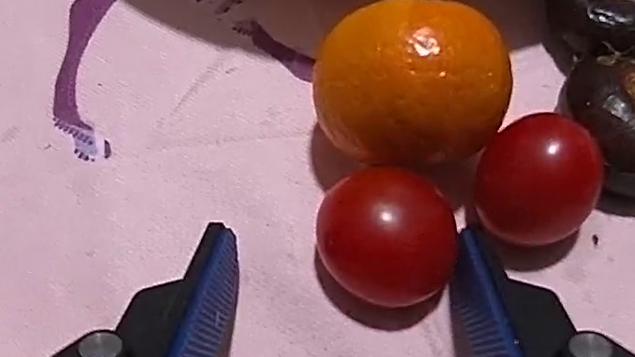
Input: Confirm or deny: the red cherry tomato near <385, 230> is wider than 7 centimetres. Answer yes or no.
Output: No
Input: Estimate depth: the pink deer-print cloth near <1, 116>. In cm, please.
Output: The pink deer-print cloth near <1, 116> has a depth from the camera of 15.5 centimetres.
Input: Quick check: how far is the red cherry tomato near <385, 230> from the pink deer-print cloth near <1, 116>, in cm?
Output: A string stretched from the red cherry tomato near <385, 230> to the pink deer-print cloth near <1, 116> would measure 12.4 centimetres.
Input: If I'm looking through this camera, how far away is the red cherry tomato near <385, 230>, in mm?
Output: The distance between the lens and the red cherry tomato near <385, 230> is 110 millimetres.
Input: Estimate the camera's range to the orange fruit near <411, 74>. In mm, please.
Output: The orange fruit near <411, 74> is at a depth of 117 millimetres.
